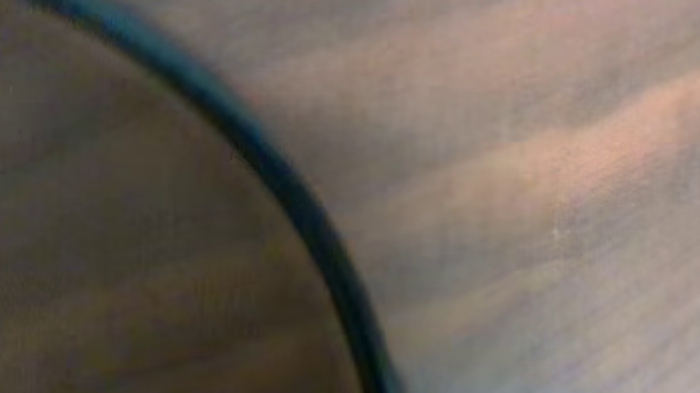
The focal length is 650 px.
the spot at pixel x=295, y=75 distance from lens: 10.7 centimeters
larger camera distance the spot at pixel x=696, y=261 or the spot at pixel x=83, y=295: The spot at pixel x=696, y=261
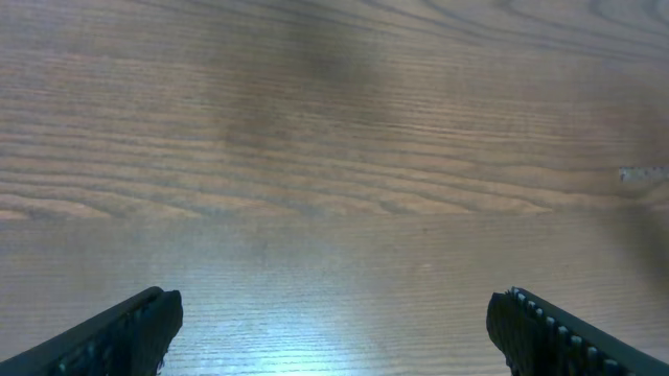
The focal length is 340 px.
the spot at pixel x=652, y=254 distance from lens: 40.9 centimeters
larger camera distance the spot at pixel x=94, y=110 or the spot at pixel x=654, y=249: The spot at pixel x=654, y=249
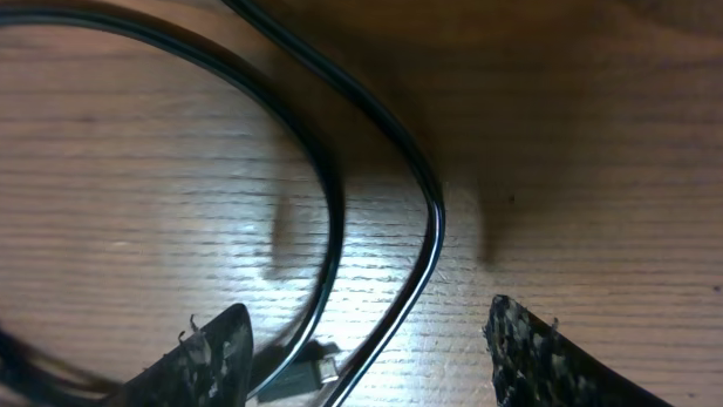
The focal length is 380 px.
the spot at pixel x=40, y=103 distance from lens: 9.7 centimeters
